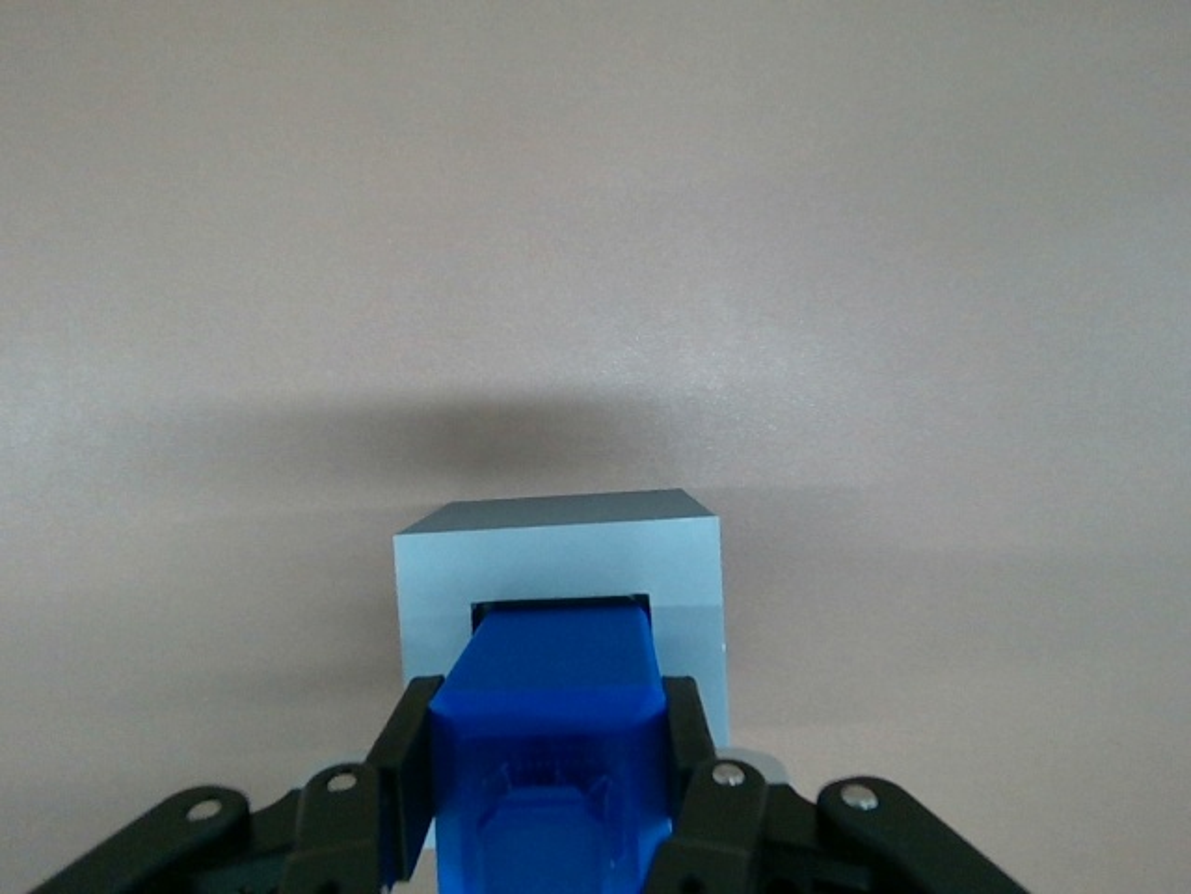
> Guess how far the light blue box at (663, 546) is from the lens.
Close to 19.3 cm.
